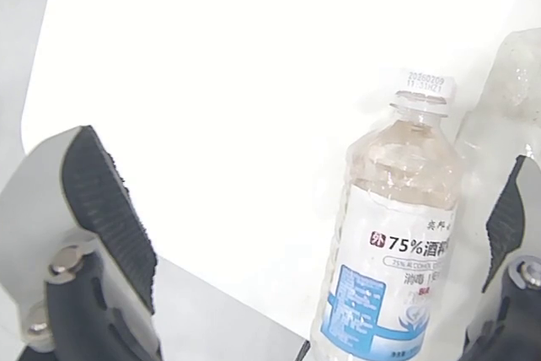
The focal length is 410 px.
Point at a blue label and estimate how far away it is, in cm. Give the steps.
Position in the image: (349, 320)
Opposite edges: (327, 301), (421, 343)
Apparent size = √((421 - 327)² + (343 - 301)²) = 103 px
Real size ≈ 5.7 cm
Distance from the camera = focal length × real size / apparent size = 410 × 5.7 / 103 = 22.7 cm
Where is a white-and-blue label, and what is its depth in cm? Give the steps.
Position in the image: (390, 255)
Opposite edges: (336, 267), (431, 290)
Apparent size = √((431 - 336)² + (290 - 267)²) = 98 px
Real size ≈ 5.1 cm
Distance from the camera = focal length × real size / apparent size = 410 × 5.1 / 98 = 21.3 cm
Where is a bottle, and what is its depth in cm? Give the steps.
Position in the image: (402, 191)
Opposite edges: (338, 221), (448, 244)
Apparent size = √((448 - 338)² + (244 - 221)²) = 112 px
Real size ≈ 5.8 cm
Distance from the camera = focal length × real size / apparent size = 410 × 5.8 / 112 = 21.2 cm
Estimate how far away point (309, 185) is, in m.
0.274
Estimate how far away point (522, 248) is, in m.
0.093
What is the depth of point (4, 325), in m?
1.260
